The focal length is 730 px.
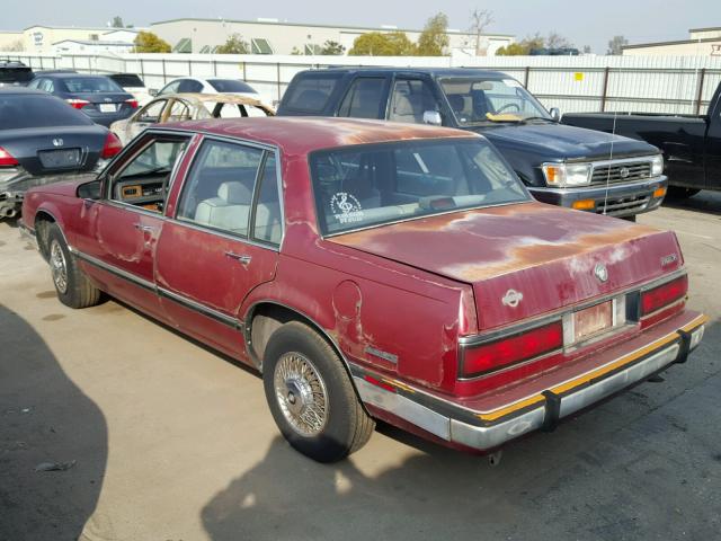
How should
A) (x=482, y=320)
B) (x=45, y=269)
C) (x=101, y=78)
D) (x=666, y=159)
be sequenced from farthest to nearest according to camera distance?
1. (x=101, y=78)
2. (x=666, y=159)
3. (x=45, y=269)
4. (x=482, y=320)

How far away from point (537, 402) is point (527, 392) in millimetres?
59

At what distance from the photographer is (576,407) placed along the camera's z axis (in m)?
3.20

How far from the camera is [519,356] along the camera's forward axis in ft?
10.2

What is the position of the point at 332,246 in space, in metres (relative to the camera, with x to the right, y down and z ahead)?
(-0.13, -0.12, 3.50)

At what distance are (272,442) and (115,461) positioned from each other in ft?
2.66

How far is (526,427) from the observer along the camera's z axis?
3.02 m

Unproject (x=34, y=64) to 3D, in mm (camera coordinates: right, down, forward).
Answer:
(-20247, -12763, 45625)

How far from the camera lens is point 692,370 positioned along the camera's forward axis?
486cm

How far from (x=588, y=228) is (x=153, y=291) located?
272 centimetres

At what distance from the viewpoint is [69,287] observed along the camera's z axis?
602cm

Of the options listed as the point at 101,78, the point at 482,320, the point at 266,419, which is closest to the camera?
the point at 482,320

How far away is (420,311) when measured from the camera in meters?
3.01

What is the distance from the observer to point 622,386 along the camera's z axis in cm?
343

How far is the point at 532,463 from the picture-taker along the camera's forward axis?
3.73 meters

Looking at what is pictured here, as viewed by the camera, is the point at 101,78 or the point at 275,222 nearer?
the point at 275,222

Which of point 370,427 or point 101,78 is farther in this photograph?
point 101,78

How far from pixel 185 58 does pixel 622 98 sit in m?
21.9

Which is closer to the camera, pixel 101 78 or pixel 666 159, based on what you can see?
pixel 666 159

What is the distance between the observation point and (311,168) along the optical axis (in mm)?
3824

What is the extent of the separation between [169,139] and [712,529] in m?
3.81

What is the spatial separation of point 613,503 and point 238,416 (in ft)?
6.86

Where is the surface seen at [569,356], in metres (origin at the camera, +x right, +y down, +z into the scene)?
(0.94, 0.39, 3.31)
